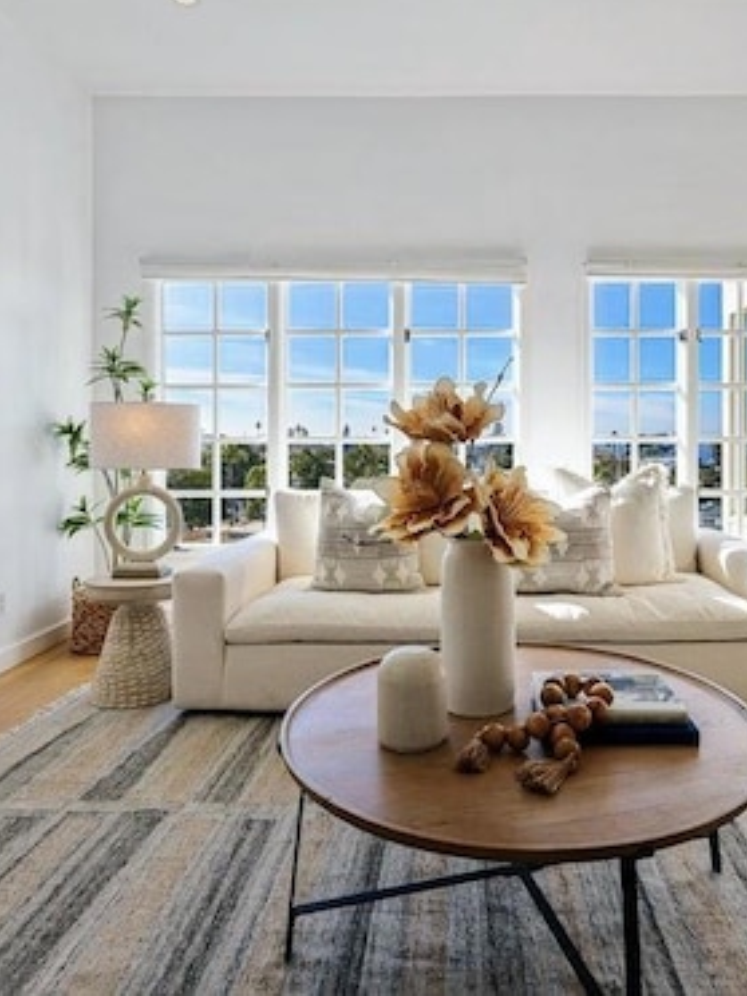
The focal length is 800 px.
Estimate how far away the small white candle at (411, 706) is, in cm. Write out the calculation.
Endpoints: (412, 645), (411, 754)
True size ≈ 21.6 cm
Size in the image = √((412 - 411)² + (754 - 645)²) = 109 px
Depth = focal length × true size / size in the image = 800 × 21.6 / 109 = 158.5 cm
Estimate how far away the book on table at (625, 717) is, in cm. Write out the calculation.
Endpoints: (532, 708), (687, 709)
True size ≈ 31.8 cm
Size in the image = √((687 - 532)² + (709 - 708)²) = 155 px
Depth = focal length × true size / size in the image = 800 × 31.8 / 155 = 164.1 cm
